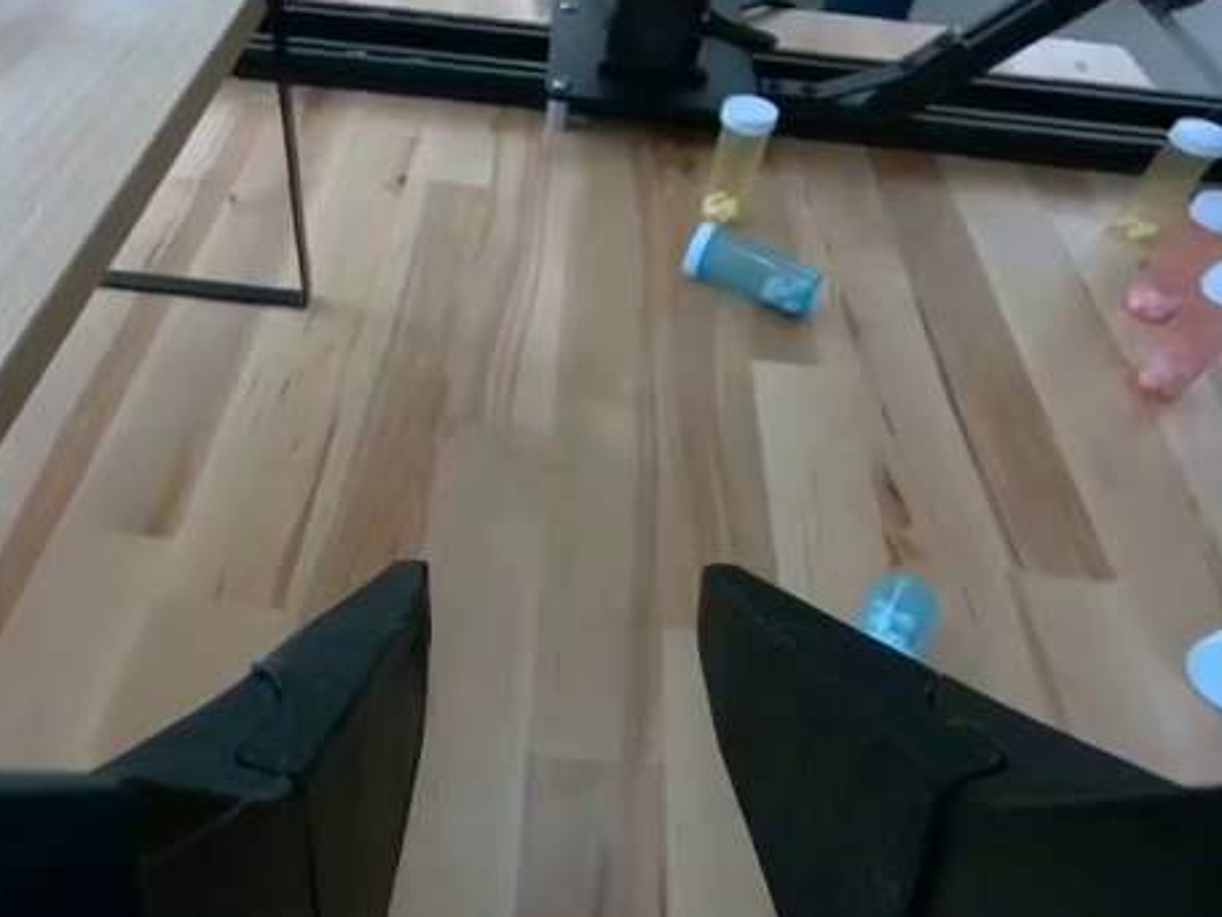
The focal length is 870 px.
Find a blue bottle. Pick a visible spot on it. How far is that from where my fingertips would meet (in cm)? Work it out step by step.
Where the fingertips would meet: pixel (582, 607), depth ≈ 11.0 cm
Blue bottle: pixel (891, 604), depth ≈ 29.8 cm
Ahead = object depth − fingertip depth = 29.8 − 11.0 = 18.8 cm
Right of the fingertips ≈ 12.4 cm
Down from the fingertips ≈ 3.2 cm
Distance = √(ahead² + right² + down²) = √(18.8² + 12.4² + 3.2²) = 22.7 cm
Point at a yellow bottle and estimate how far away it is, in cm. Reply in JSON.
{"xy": [749, 113], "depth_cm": 42.2}
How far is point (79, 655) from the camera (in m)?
0.284
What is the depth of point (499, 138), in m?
0.501
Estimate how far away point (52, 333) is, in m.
0.184
